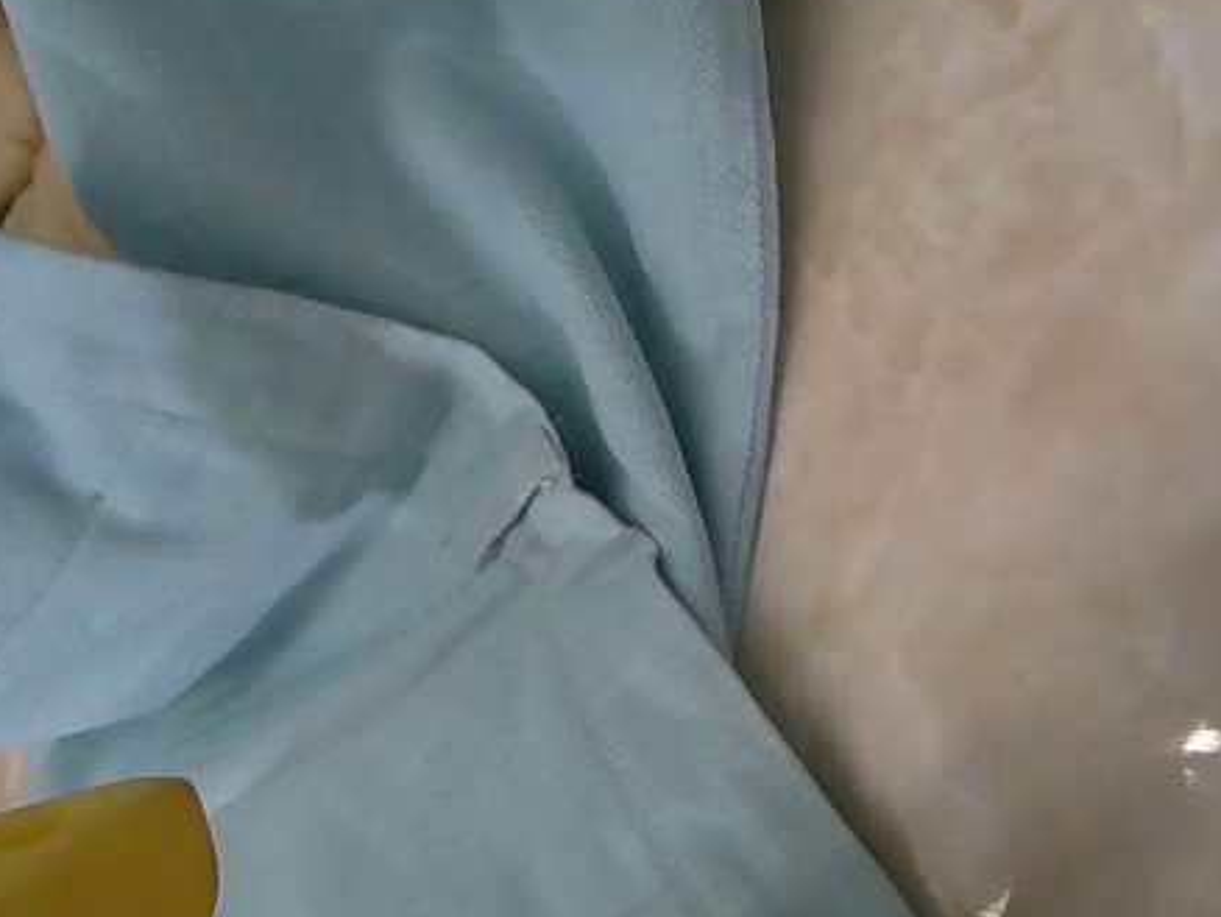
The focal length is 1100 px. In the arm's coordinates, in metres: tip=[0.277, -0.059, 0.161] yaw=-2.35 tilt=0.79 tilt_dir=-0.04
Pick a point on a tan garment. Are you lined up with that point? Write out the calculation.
Tan garment: at (20, 190)
Going straight down, the gripper lands at: (1174, 658)
Error right in the picture ≈ -0.260 m
Error up in the picture ≈ 0.116 m
Picture right, in the arm's axes = (cos(yaw), sin(yaw)) = (cos(-2.35), sin(-2.35)) = (-0.703, -0.711)
Picture up, in the arm's axes = (-sin(yaw), cos(yaw)) = (0.711, -0.703)
Move = error right × picture right + error up × picture up = -0.260 × (-0.703, -0.711) + 0.116 × (0.711, -0.703) = (0.265, 0.103) m
Target = tip + move = (0.277, -0.059) + (0.265, 0.103) = (0.542, 0.044) m
Distance to move = √(0.265² + 0.103²) = 0.284 m
Lined up (within 0.02 m)? 0.284 ≥ 0.02, so no
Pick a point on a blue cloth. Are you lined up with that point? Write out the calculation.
Blue cloth: at (341, 511)
Going straight down, the gripper lands at: (1174, 658)
Error right in the picture ≈ -0.193 m
Error up in the picture ≈ 0.032 m
Picture right, in the arm's axes = (cos(yaw), sin(yaw)) = (cos(-2.35), sin(-2.35)) = (-0.703, -0.711)
Picture up, in the arm's axes = (-sin(yaw), cos(yaw)) = (0.711, -0.703)
Move = error right × picture right + error up × picture up = -0.193 × (-0.703, -0.711) + 0.032 × (0.711, -0.703) = (0.158, 0.115) m
Target = tip + move = (0.277, -0.059) + (0.158, 0.115) = (0.435, 0.056) m
Distance to move = √(0.158² + 0.115²) = 0.195 m
Lined up (within 0.02 m)? 0.195 ≥ 0.02, so no
